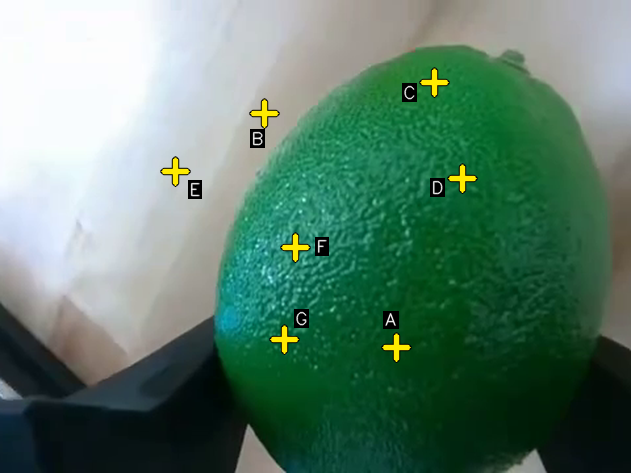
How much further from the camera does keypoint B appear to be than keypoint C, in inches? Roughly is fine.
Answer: 4
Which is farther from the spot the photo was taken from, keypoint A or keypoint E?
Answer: keypoint E
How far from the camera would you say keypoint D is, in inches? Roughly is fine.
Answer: 2
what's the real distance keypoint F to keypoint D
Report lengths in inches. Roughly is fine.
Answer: 1
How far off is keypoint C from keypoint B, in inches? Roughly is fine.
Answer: 4
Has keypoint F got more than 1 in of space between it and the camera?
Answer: yes
